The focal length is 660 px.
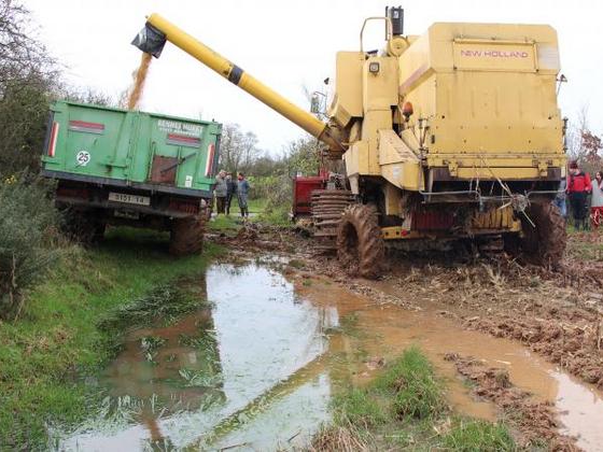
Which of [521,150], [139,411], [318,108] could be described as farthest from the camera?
[318,108]

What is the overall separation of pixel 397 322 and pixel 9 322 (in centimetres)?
359

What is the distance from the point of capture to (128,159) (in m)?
9.55

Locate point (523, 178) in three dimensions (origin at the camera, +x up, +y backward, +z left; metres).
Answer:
(0.60, -8.15, -2.80)

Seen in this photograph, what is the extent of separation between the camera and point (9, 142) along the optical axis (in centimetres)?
1013

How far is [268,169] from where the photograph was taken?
42.9 metres

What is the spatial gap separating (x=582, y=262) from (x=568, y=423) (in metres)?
6.52

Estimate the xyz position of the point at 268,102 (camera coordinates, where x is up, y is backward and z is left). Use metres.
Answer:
(2.18, -11.63, 0.58)

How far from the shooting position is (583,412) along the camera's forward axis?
3.93 meters

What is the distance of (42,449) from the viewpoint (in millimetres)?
3689

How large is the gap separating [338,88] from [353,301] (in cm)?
388

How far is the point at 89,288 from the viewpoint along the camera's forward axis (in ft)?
24.9

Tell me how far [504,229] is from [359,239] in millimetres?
2042

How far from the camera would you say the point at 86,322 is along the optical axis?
635 centimetres

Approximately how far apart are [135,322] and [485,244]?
19.0 ft

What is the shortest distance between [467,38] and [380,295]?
3.44 meters

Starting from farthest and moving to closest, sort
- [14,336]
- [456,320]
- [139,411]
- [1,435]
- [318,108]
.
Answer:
[318,108], [456,320], [14,336], [139,411], [1,435]

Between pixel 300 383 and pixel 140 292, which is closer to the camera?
pixel 300 383

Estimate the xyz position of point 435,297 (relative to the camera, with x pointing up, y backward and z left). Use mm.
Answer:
(-862, -7839, -1614)

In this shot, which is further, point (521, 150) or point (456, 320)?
point (521, 150)

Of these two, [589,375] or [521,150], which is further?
[521,150]

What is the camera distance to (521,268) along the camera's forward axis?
868 centimetres

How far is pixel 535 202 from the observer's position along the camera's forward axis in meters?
8.59
